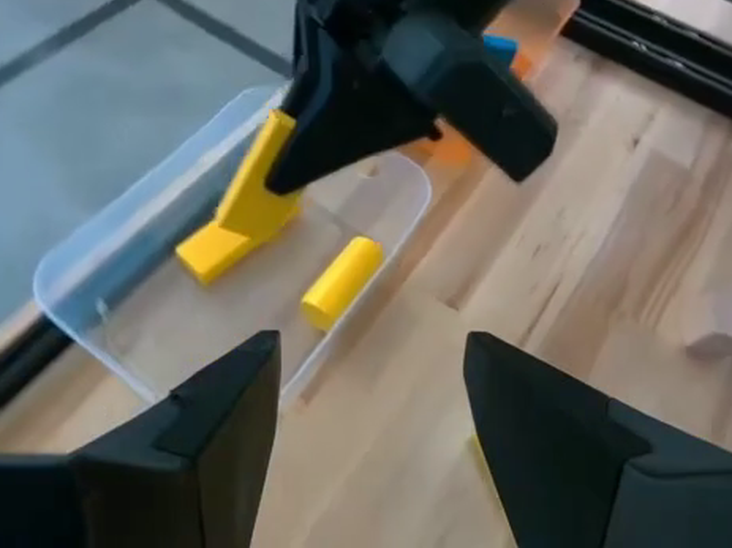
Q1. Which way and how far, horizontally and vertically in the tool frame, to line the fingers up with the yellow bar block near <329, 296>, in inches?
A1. left: 0.6, down: 2.7

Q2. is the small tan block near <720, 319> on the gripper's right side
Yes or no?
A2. Yes.

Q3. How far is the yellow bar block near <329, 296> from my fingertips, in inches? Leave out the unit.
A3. 8.2

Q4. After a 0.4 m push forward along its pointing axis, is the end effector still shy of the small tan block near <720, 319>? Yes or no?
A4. No.

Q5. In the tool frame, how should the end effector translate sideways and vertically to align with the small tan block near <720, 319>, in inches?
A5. right: 9.5, down: 3.5

